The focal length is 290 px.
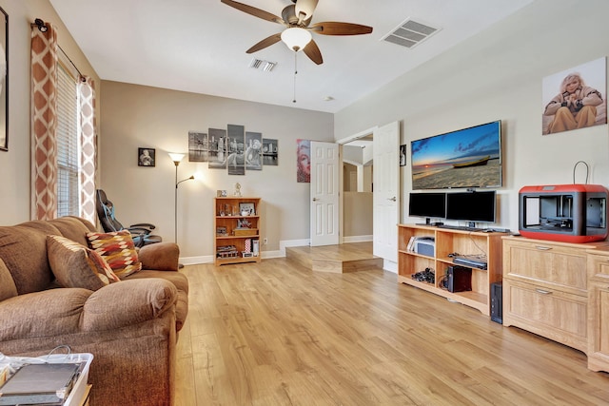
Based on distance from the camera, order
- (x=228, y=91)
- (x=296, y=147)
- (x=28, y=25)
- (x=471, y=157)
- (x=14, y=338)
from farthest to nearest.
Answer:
(x=296, y=147) → (x=228, y=91) → (x=471, y=157) → (x=28, y=25) → (x=14, y=338)

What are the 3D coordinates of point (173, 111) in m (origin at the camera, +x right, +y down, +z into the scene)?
(-2.19, -1.53, 4.77)

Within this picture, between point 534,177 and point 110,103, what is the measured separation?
5564 millimetres

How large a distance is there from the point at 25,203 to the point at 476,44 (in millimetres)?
4499

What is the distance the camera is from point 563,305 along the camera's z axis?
2119 mm

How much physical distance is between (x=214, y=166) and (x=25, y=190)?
2.94m

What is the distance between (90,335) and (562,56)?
378 centimetres

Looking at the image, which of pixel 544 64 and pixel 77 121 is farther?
pixel 77 121

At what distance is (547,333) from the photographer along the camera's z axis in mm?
2201

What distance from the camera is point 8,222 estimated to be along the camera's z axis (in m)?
1.97

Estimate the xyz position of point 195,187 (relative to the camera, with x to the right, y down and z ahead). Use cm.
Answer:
(-188, -26, 492)

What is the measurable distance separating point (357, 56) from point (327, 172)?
2507 millimetres

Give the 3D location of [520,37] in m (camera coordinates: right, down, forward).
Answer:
(2.06, -1.58, 2.73)

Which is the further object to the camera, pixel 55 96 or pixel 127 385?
pixel 55 96

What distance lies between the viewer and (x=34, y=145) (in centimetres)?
225

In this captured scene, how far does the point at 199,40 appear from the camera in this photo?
321cm

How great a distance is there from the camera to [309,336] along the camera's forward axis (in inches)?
91.4

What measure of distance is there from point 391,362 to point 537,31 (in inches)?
123

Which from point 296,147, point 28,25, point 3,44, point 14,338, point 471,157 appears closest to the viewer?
point 14,338

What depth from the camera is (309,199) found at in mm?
5766

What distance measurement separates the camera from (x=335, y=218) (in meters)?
5.81

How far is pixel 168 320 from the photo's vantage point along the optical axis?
1.29 m

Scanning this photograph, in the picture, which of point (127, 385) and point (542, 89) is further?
point (542, 89)
